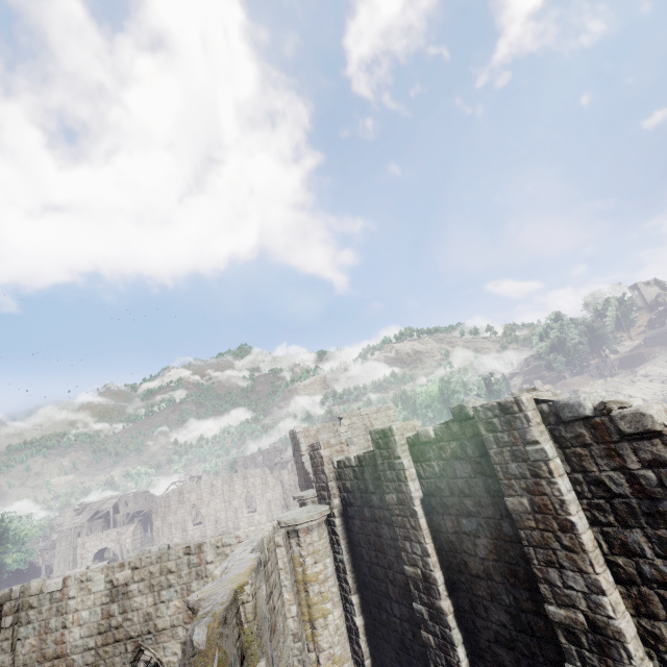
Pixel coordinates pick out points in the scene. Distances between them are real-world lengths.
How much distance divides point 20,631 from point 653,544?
18.7 meters

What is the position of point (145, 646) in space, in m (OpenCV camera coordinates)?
(-6.47, 10.77, 11.47)

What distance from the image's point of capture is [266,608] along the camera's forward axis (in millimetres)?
8344

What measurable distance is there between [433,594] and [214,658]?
6091 millimetres

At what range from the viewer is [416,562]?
31.8 ft

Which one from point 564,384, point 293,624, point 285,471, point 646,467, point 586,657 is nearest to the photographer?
point 646,467

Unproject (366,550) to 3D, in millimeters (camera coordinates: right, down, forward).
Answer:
(1215, 8043, 12344)

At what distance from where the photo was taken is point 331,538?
13633mm

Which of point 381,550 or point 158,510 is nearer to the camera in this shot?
point 381,550

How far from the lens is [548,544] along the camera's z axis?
21.9 ft

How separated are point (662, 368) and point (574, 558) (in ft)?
254

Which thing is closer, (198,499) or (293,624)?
(293,624)

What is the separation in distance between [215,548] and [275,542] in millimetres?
2307

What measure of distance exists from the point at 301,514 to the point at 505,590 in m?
7.56

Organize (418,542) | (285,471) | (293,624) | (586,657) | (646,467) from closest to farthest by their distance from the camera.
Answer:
(646,467) < (586,657) < (418,542) < (293,624) < (285,471)

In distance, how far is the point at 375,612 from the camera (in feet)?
39.2

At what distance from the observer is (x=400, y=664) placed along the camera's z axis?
429 inches

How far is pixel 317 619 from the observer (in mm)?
11945

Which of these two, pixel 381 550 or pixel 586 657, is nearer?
pixel 586 657

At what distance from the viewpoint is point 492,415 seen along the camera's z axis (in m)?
7.65

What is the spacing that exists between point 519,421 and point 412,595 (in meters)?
7.24

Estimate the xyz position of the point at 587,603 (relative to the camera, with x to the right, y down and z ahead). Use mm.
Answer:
(4679, 4986, 6148)

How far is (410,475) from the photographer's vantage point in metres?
10.0
